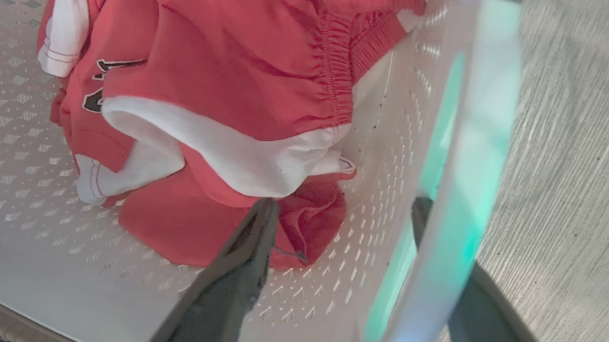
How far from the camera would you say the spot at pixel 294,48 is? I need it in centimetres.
15.6
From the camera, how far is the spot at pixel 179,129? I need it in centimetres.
14.9
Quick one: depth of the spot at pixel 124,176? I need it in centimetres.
20.5
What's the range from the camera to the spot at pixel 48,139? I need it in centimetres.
22.5
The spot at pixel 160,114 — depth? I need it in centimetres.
14.8
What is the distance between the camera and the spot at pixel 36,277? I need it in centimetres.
18.4
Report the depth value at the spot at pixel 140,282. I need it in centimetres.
18.4
